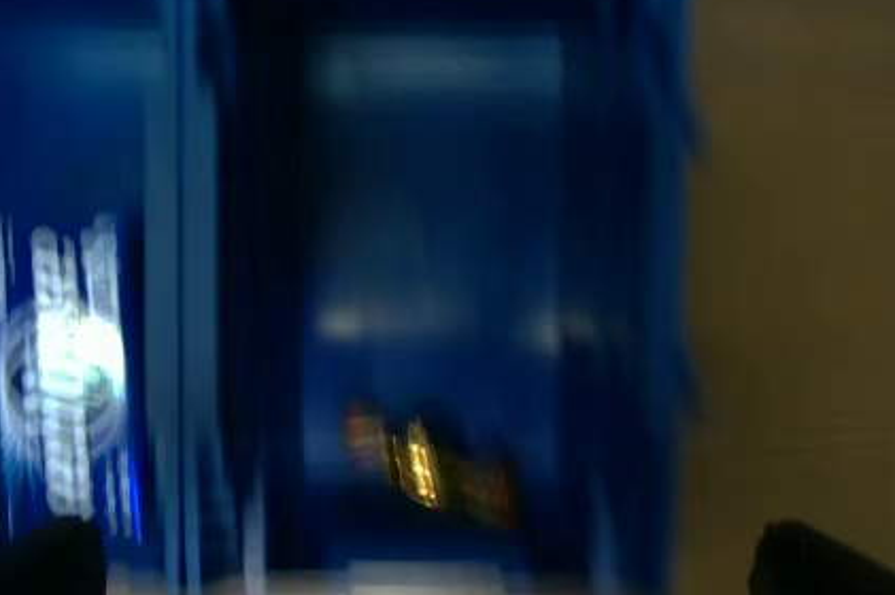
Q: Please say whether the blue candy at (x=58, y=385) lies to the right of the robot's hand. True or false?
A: false
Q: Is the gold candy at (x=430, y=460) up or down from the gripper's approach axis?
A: down
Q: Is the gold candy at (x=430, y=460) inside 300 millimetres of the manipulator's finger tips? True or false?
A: true
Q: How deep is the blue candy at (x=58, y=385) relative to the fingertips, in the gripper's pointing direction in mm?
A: 63
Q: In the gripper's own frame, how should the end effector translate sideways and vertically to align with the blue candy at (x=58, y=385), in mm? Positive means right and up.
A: -93, -22
